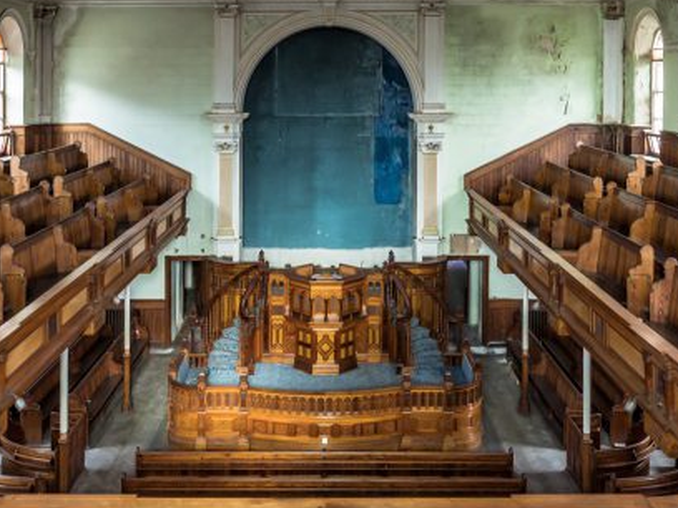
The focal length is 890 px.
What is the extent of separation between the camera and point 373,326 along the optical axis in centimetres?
1382

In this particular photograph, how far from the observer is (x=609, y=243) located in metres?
9.27

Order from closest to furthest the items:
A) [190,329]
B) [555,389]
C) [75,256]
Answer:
1. [75,256]
2. [555,389]
3. [190,329]

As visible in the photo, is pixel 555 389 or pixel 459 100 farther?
pixel 459 100

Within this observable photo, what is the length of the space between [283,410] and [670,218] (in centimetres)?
540

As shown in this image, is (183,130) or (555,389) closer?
(555,389)

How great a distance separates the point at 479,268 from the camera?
53.6ft

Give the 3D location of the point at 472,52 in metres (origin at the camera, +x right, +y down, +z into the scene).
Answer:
(2.46, -3.74, 16.10)

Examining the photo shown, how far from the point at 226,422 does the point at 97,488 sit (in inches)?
78.0

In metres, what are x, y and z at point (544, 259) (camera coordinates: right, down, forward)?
(2.25, 0.04, 9.81)

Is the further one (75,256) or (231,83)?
(231,83)

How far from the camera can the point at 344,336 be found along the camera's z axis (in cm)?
1357

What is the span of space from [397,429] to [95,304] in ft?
14.7

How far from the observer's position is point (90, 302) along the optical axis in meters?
9.42

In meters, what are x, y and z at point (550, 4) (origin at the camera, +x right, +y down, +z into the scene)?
(3.87, -4.59, 15.89)

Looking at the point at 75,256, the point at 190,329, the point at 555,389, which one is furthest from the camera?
the point at 190,329

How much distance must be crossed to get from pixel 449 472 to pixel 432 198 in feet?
26.8

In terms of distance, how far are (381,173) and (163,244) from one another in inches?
189

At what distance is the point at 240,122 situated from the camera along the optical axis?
1613 cm

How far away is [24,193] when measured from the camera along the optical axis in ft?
36.9

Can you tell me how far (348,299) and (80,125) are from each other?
6.29m

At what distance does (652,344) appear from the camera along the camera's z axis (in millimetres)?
6387

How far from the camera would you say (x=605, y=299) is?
7.52m
